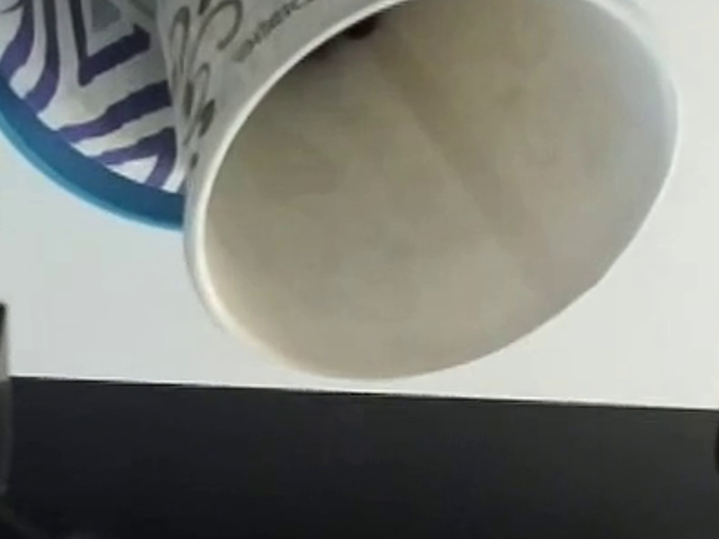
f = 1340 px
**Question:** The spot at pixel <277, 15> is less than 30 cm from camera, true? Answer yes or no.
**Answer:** Yes

